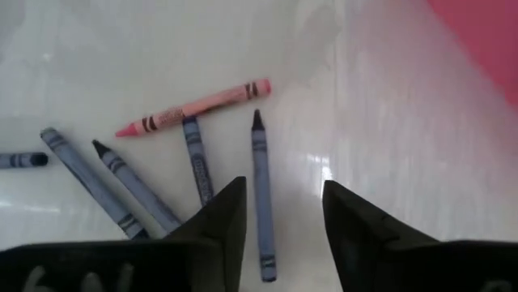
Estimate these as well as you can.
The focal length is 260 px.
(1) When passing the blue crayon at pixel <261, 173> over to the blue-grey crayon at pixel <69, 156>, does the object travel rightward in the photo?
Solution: No.
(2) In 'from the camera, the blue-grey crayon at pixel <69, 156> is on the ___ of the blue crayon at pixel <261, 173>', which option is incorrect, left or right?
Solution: Right.
